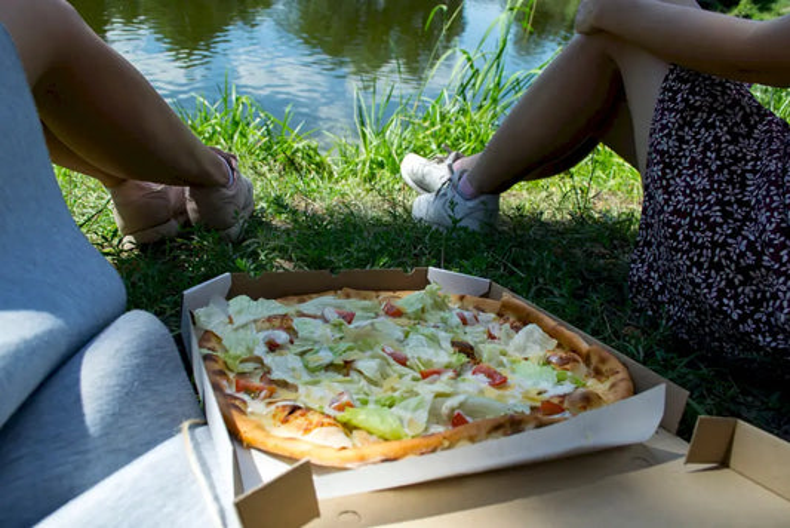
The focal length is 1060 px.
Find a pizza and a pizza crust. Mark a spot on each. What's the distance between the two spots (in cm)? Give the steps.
Pizza: pixel (395, 371), depth ≈ 84.4 cm
Pizza crust: pixel (426, 442), depth ≈ 74.4 cm
Difference across the image ≈ 4.6 cm
Depth difference = 84.4 - 74.4 = 10.0 cm
Straight-line distance = sqrt(difference across the image^2 + depth difference^2) = sqrt(4.6^2 + 10.0^2) = 11.0 cm
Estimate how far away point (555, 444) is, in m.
0.735
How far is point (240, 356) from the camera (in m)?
0.852
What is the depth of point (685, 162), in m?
0.932
